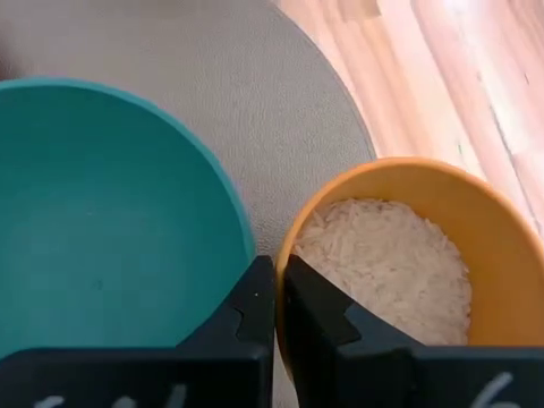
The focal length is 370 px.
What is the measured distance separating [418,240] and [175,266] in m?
0.103

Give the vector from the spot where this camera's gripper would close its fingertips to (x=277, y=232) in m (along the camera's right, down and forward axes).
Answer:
(-0.001, -0.003, 0.091)

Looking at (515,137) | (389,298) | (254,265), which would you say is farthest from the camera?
(515,137)

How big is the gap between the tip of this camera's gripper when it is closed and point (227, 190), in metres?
0.037

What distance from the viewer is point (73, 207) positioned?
0.166 meters

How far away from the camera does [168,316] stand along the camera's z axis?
0.537 feet

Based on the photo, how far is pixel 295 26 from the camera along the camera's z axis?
0.232 m

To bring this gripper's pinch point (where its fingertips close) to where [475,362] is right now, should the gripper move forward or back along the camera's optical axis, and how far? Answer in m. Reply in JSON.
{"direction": "back", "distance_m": 0.074}

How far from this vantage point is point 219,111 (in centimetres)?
21.2

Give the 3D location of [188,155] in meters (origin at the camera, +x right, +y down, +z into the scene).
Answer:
(-0.032, -0.018, 0.138)

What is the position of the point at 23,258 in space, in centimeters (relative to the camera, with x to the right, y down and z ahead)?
(-11.4, 2.5, 16.0)

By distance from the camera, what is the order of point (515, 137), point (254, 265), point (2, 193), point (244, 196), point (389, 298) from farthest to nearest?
point (515, 137) → point (244, 196) → point (2, 193) → point (389, 298) → point (254, 265)

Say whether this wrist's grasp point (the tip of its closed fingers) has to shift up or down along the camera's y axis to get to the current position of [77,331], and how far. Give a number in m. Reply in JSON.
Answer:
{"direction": "down", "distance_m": 0.039}

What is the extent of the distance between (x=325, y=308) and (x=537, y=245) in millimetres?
69

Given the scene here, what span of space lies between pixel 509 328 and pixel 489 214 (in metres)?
0.034

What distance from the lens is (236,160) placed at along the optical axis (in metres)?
0.206

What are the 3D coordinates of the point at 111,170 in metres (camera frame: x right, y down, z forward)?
(-0.072, -0.015, 0.159)

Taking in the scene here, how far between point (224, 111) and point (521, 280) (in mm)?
162

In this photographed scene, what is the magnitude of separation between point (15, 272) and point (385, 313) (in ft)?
0.520

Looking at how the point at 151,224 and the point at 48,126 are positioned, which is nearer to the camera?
the point at 48,126

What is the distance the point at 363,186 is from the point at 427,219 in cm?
3.0

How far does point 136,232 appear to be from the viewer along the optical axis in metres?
0.169

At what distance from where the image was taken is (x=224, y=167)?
205 mm

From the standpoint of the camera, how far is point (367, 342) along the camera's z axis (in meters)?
0.060

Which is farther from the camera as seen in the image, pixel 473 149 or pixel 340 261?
pixel 473 149

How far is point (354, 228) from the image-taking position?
127mm

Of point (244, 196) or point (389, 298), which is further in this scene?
point (244, 196)
